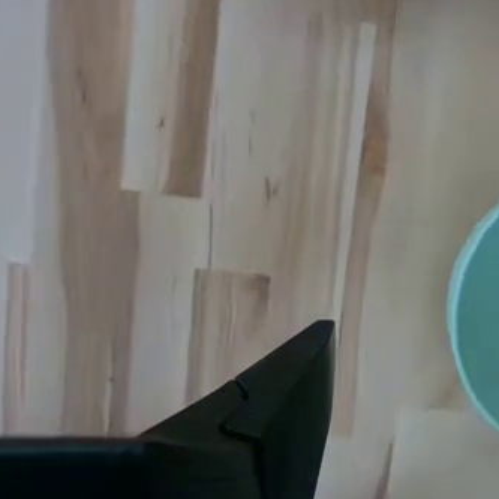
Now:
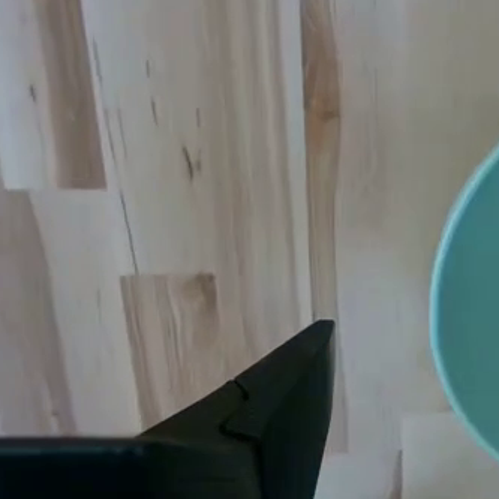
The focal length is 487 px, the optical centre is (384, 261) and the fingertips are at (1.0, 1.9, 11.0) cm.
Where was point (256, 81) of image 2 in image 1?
[329, 138]
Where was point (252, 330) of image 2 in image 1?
[292, 324]
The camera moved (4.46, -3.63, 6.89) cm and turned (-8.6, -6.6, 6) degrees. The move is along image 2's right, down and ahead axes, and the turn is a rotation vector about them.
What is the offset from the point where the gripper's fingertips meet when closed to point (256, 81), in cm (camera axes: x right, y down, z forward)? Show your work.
Match in image 1: (329, 138)
Lens distortion: small
With the camera's turn undone = (329, 138) rotated by (8.6, 6.6, -6) degrees = (367, 62)
Parallax in x = 367 - 256 = 111 px
Pixels from centre = 367 - 384 = -17 px
Depth = (focal length * move right - pixels from centre * move ahead) / parallax = (487 * 4.46 - (-17) * 6.89) / 111 = (2172.02 - (-117.13)) / 111 = 2289.15 / 111 = 20.6 cm
Right of the camera = (x - centre x) * depth / focal length = (256 - 384) * 20.6 / 487 = -5.4 cm
Down from the camera = (y - centre y) * depth / focal length = (81 - 261) * 20.6 / 487 = -7.6 cm
Offset = (right, down, depth) - fingertips = (-5.4, -7.6, 20.6) - (1.0, 1.9, 11.0) = (-6.4, -9.5, 9.6) cm
Would closing now pinch that exact spot? no
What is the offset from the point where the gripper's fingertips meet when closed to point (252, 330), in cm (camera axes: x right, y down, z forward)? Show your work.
Match in image 1: (292, 324)
Lens distortion: small
With the camera's turn undone = (292, 324) rotated by (8.6, 6.6, -6) degrees = (353, 256)
Parallax in x = 353 - 252 = 101 px
Pixels from centre = 353 - 384 = -31 px
Depth = (focal length * move right - pixels from centre * move ahead) / parallax = (487 * 4.46 - (-31) * 6.89) / 101 = (2172.02 - (-213.59)) / 101 = 2385.61 / 101 = 23.6 cm
Right of the camera = (x - centre x) * depth / focal length = (252 - 384) * 23.6 / 487 = -6.4 cm
Down from the camera = (y - centre y) * depth / focal length = (330 - 261) * 23.6 / 487 = 3.3 cm
Offset = (right, down, depth) - fingertips = (-6.4, 3.3, 23.6) - (1.0, 1.9, 11.0) = (-7.4, 1.4, 12.6) cm
Would closing now pinch that exact spot? no
